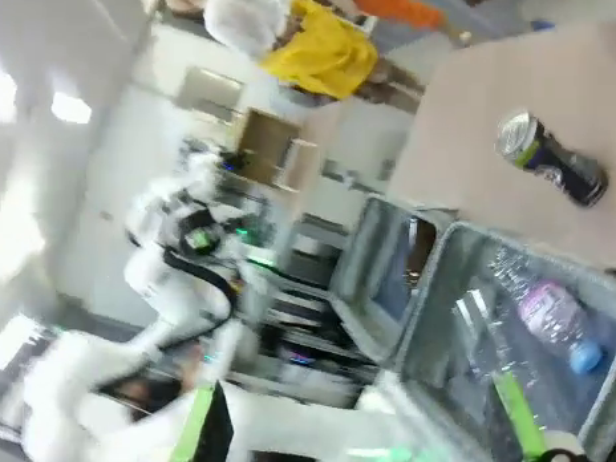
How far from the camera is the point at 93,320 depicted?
17.051 feet

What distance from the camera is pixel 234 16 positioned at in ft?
7.002

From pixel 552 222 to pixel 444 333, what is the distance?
196 mm

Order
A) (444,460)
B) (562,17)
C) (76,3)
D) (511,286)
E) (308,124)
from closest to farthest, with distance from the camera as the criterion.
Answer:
(511,286) → (444,460) → (562,17) → (308,124) → (76,3)

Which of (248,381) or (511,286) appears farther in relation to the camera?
(248,381)

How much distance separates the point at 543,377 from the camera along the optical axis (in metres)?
0.452

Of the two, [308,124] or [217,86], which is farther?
[217,86]

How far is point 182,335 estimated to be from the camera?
0.929 metres

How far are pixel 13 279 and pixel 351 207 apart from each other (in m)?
2.834

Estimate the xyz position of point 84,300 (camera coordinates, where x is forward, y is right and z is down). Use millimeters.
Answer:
(5186, -2624, 771)

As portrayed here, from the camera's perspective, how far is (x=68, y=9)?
9.514ft

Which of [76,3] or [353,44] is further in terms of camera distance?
[76,3]

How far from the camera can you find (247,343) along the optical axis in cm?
240.9

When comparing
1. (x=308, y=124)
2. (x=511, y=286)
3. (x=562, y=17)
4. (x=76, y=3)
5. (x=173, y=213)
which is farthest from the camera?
(x=76, y=3)

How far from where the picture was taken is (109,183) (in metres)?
5.185

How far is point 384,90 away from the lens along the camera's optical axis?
252.8 centimetres

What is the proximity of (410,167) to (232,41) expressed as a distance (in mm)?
1618

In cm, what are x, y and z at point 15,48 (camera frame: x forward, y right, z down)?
(234.6, -173.7, -109.8)

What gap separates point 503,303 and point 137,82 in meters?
5.453

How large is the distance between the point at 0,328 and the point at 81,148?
1926mm

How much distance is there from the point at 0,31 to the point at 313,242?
2203 mm

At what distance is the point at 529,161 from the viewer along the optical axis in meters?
0.449

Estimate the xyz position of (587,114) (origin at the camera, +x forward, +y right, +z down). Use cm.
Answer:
(51.6, 34.2, -15.0)
